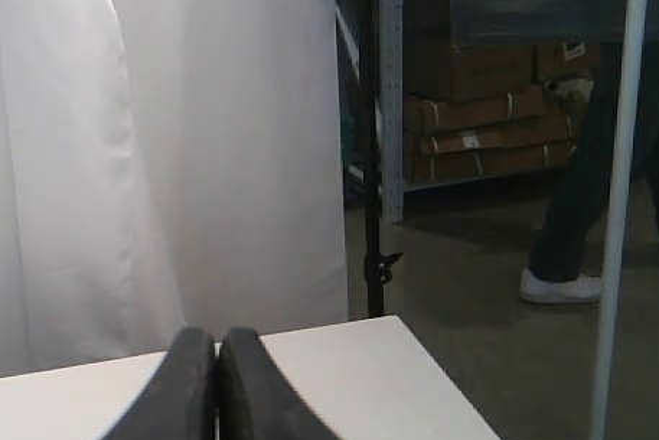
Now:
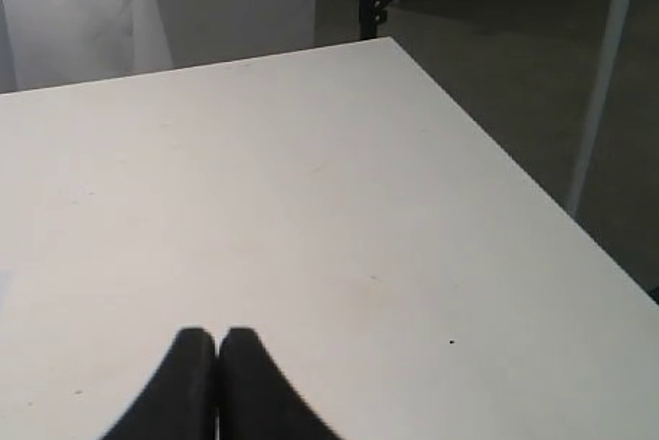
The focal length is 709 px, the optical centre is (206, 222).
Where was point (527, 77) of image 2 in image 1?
[533, 298]
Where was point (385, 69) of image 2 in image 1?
[393, 355]
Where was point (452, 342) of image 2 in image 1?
out of view
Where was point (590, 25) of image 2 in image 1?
[589, 246]
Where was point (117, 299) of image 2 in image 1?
out of view
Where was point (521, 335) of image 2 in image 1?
out of view
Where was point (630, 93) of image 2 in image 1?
[639, 315]
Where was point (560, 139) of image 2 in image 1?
[574, 364]
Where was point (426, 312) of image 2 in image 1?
out of view
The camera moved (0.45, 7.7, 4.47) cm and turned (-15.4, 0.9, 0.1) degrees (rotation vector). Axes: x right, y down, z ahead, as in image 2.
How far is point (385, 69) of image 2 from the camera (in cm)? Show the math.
In image 1: (393, 355)
Lens distortion: small
Corrected for the turn = (393, 355) rotated by (15.4, -0.9, -0.1) degrees = (379, 162)
Parallax in y = 162 - 69 = 93 px
Pixels from centre = 162 - 222 = -60 px
Depth = (focal length * move down - pixels from centre * move ahead) / parallax = (709 * 7.7 - (-60) * 4.47) / 93 = (5459.3 - (-268.2)) / 93 = 5727.5 / 93 = 61.6 cm
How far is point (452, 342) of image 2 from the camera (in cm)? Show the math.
In image 1: out of view, so can't triangulate
Depth by eye ≈ 35.6 cm
